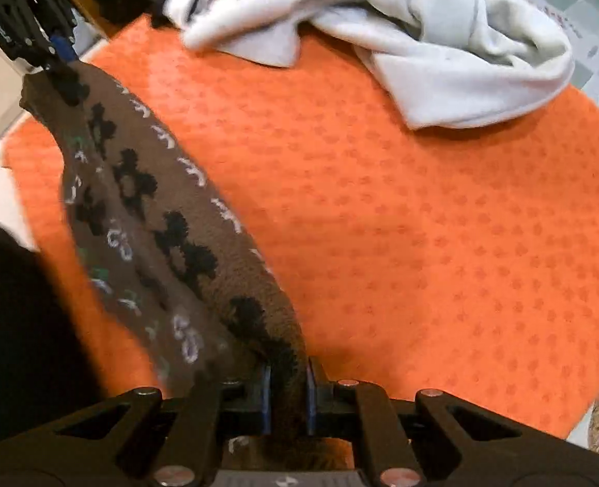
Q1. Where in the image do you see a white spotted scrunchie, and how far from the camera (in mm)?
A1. Not in frame.

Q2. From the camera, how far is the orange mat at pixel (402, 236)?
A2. Approx. 335 mm.

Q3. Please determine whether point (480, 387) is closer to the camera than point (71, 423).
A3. No.

